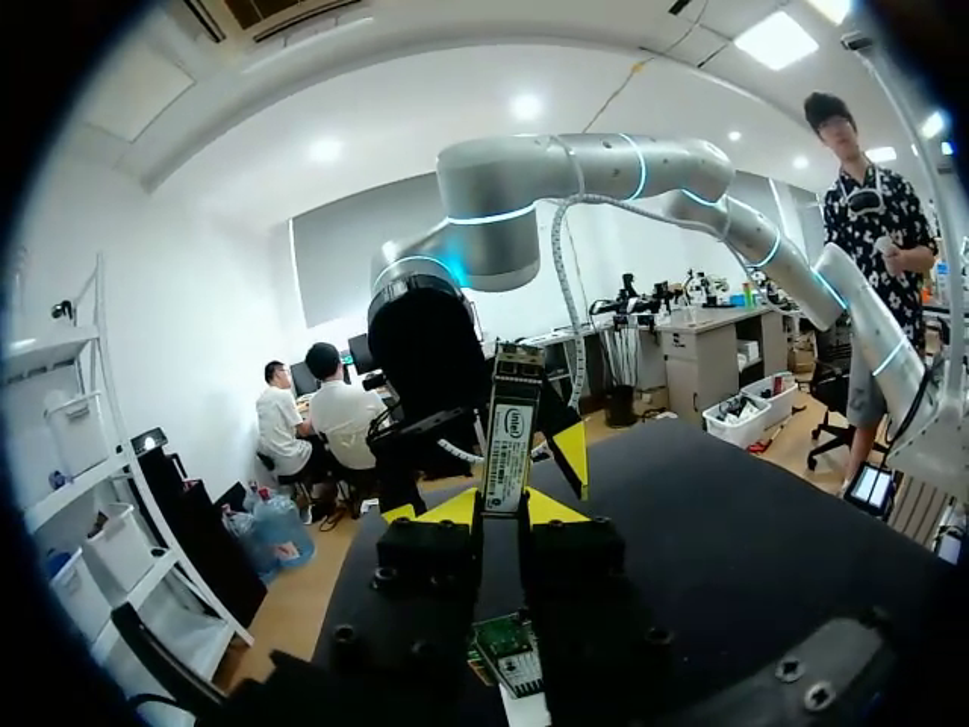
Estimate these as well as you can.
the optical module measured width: 15mm.
